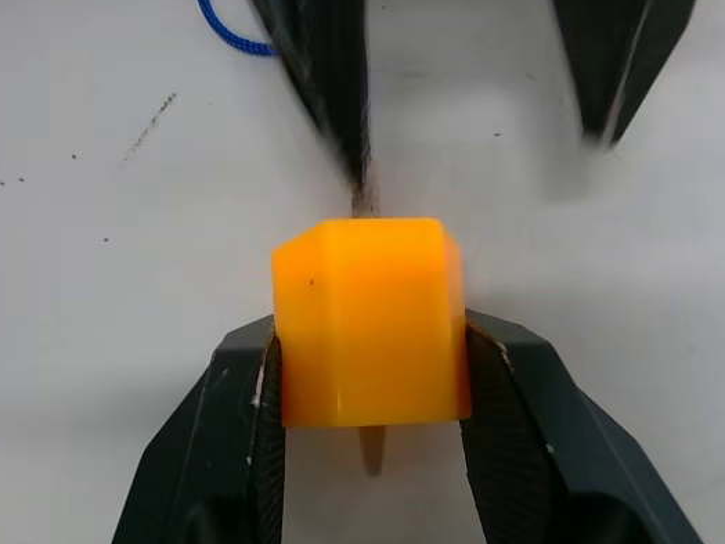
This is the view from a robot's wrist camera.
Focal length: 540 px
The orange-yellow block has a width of 3.0 cm.
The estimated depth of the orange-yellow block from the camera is 7.9 cm.
